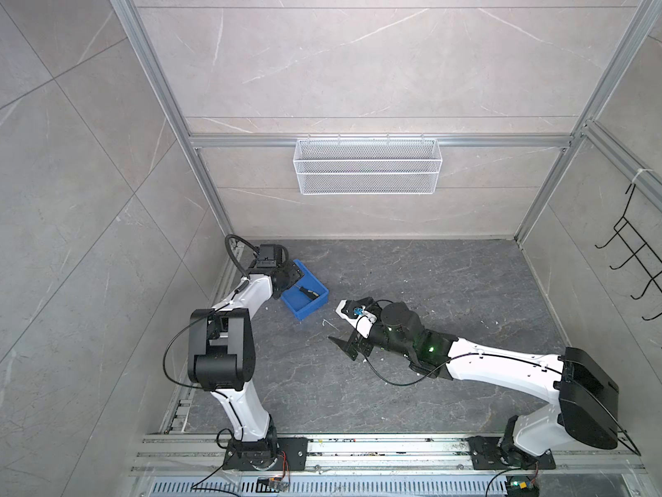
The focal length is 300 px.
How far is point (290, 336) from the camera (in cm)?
96.1
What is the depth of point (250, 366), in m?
0.54
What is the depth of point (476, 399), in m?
0.84
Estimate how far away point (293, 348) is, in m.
0.93
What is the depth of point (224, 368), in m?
0.50
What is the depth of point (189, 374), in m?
0.49
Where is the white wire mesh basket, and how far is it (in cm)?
(316, 171), 102.6 cm
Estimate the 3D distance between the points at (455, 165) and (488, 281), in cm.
42.8
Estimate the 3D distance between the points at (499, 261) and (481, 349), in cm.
72.6
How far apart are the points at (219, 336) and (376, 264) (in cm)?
69.6
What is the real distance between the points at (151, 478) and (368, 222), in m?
0.99
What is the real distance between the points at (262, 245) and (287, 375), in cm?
38.8
